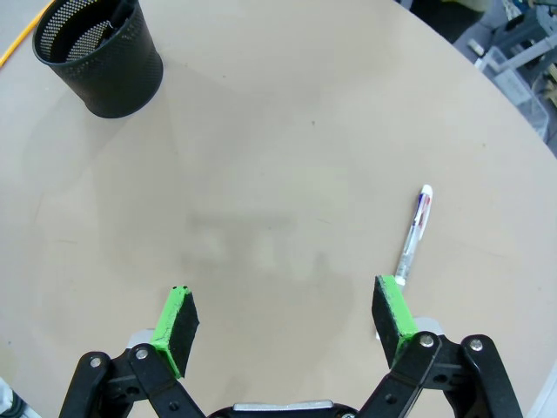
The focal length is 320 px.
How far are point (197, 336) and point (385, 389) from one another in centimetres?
19.1

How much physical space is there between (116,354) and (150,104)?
0.211 meters

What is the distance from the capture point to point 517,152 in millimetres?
291

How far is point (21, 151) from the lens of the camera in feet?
0.719

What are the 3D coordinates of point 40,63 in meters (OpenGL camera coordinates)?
(-0.243, 0.155, -0.227)

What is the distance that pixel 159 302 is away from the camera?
0.750 ft

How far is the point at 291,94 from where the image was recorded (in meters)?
0.258

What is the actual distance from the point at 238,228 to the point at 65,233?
0.149 metres

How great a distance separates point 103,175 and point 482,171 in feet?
1.184

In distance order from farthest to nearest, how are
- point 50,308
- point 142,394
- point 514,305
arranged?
point 514,305 > point 50,308 > point 142,394

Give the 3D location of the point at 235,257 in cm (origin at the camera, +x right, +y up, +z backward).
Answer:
(-3.3, -3.2, -24.0)

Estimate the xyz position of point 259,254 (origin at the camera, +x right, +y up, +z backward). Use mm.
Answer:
(-15, -30, -242)

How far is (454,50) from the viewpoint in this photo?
11.48 inches

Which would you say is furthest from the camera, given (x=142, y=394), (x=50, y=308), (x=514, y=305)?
(x=514, y=305)

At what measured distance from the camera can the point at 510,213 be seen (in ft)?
0.924

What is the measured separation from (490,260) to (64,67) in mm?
395

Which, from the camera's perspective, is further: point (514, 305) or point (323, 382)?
point (514, 305)

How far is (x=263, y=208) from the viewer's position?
246 mm

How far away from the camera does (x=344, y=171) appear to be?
0.846 ft

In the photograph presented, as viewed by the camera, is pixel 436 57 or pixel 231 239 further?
pixel 436 57

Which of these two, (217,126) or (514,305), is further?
(514,305)

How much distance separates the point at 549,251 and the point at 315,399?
333 millimetres

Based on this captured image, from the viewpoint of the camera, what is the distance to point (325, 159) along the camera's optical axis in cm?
25.6
